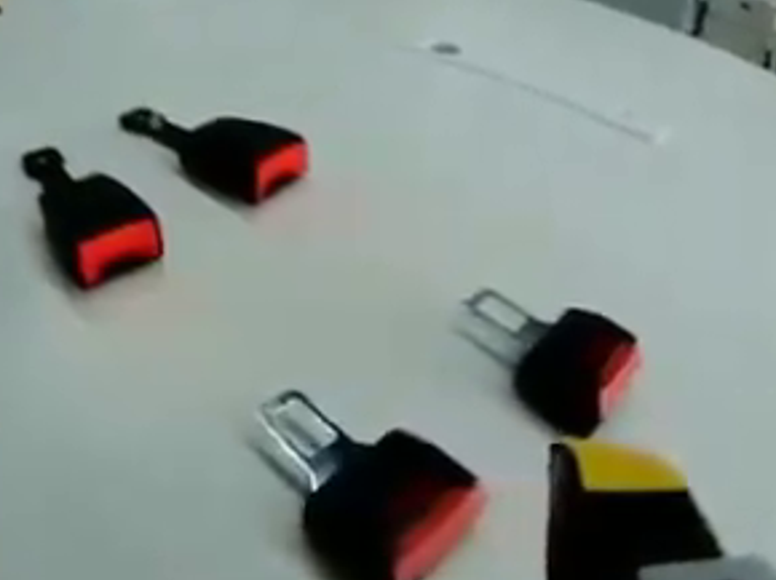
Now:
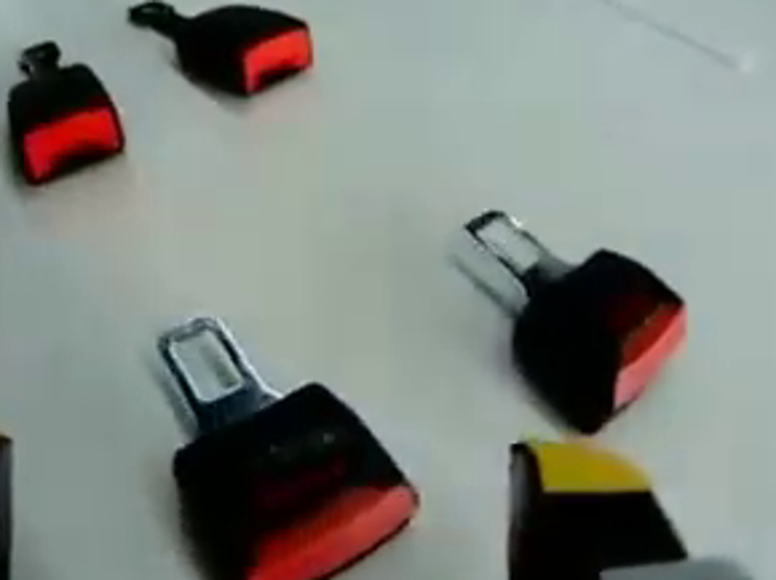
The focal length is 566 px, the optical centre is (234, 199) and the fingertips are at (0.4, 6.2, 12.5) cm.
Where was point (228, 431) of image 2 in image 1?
[347, 471]
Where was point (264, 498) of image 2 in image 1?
[390, 512]
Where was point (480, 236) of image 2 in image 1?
[477, 309]
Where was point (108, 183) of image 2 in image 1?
[153, 284]
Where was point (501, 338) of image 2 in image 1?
[504, 383]
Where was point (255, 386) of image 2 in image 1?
[346, 437]
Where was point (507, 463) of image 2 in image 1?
[545, 464]
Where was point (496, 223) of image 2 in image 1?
[489, 298]
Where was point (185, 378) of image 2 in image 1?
[285, 438]
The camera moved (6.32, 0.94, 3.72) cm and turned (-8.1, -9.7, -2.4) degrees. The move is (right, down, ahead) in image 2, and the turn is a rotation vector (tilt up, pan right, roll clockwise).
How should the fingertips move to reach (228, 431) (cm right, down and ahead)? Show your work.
In image 1: (347, 471)
Lens distortion: large, but it has little effect on this depth
Corrected for the turn = (347, 471) rotated by (8.1, 9.7, 2.4) degrees = (432, 394)
Parallax in x = 432 - 228 = 204 px
Pixels from centre = 432 - 234 = 198 px
Depth = (focal length * move right - pixels from centre * move ahead) / parallax = (566 * 6.32 - 198 * 3.72) / 204 = (3577.12 - 736.56) / 204 = 2840.56 / 204 = 13.9 cm
Right of the camera: about -0.1 cm
Down from the camera: about 6.1 cm
From the fingertips = (right, down, depth) - fingertips = (-0.1, 6.1, 13.9) - (0.4, 6.2, 12.5) = (-0.5, -0.1, 1.4) cm
Would the fingertips close on that exact spot? maybe
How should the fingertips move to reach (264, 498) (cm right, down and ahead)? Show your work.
In image 1: (390, 512)
Lens distortion: too large to triangulate
Depth by eye: about 11.4 cm
Right of the camera: about 0.7 cm
Down from the camera: about 6.7 cm
From the fingertips = (right, down, depth) - fingertips = (0.7, 6.7, 11.4) - (0.4, 6.2, 12.5) = (0.3, 0.5, -1.1) cm
Would the fingertips close on that exact spot? yes
